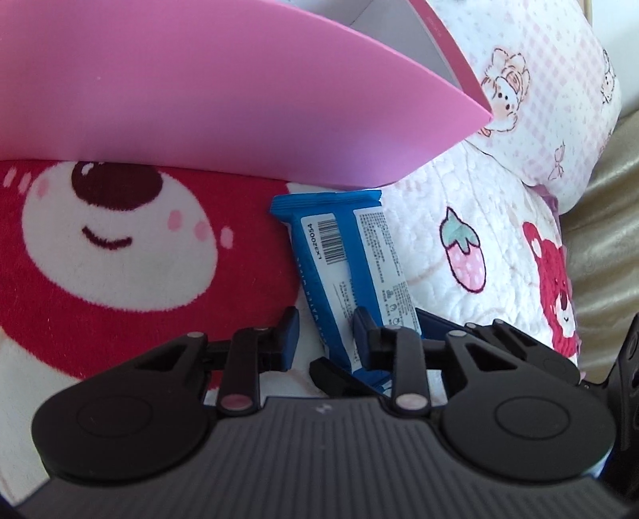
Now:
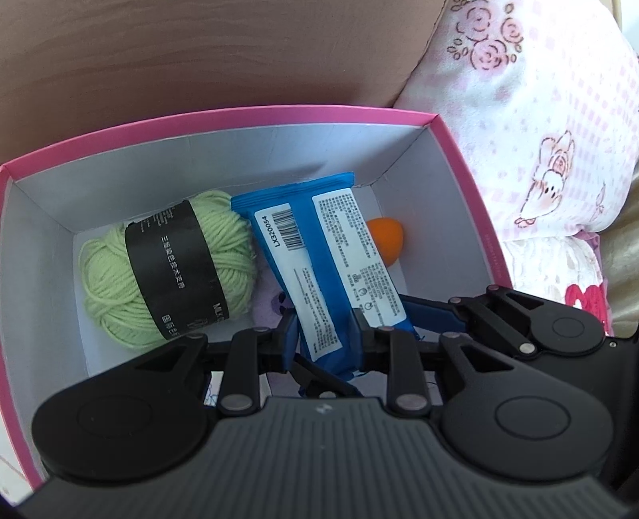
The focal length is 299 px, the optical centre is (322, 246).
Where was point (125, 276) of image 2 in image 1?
out of view
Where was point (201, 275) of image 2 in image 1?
moved
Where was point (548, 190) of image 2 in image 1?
[501, 96]
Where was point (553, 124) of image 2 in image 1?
[506, 40]
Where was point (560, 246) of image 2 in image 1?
[518, 184]
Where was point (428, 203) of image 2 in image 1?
[383, 22]
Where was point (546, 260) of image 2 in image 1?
[502, 181]
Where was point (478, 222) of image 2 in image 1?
[420, 13]
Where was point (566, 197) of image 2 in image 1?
[522, 123]
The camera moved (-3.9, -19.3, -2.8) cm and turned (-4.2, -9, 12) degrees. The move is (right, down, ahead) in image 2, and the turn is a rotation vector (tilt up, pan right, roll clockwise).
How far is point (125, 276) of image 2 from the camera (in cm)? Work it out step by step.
In image 1: out of view, so can't triangulate
Depth ≈ 12.6 cm
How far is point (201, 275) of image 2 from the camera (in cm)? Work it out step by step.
In image 1: it moved, so can't triangulate
Depth ≈ 14.5 cm
